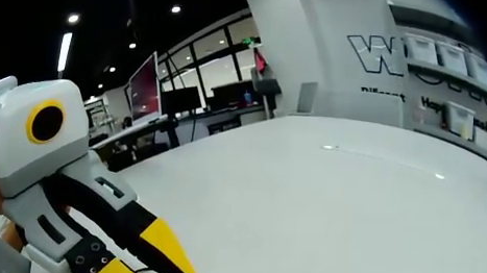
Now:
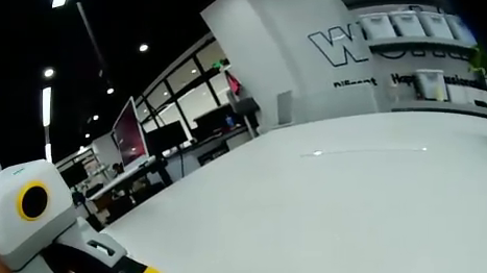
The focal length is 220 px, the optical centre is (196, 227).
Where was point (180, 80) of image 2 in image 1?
[206, 48]
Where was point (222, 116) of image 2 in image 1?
[241, 91]
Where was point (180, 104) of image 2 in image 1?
[201, 71]
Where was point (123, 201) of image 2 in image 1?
[124, 156]
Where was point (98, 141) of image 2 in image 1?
[110, 93]
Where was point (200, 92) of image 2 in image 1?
[223, 63]
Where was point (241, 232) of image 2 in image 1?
[247, 209]
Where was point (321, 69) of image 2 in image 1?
[353, 70]
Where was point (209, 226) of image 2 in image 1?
[213, 196]
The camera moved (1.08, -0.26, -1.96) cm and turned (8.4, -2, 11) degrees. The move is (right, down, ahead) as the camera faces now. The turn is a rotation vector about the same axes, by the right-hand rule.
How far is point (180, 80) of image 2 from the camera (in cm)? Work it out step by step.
In image 1: (206, 48)
Lens distortion: too large to triangulate
Depth by eye ~ 353.9 cm
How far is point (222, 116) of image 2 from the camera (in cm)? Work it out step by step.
In image 1: (241, 91)
Lens distortion: too large to triangulate
Depth by eye ~ 273.8 cm
